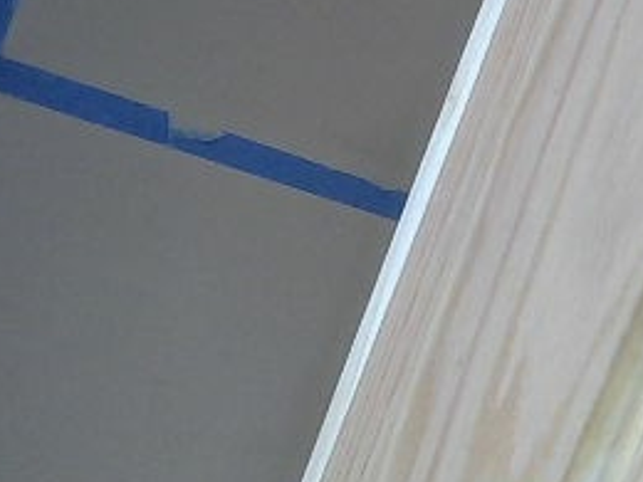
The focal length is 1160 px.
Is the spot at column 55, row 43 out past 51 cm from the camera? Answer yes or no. no
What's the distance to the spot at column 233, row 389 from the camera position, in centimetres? Looks like 37.5 cm.
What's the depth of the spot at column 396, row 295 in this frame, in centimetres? Close to 35.9 cm.
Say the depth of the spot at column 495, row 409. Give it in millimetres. The depth is 281 mm.
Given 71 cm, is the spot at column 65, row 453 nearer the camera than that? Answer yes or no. yes
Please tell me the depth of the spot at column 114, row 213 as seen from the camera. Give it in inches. Close to 13.8 in.
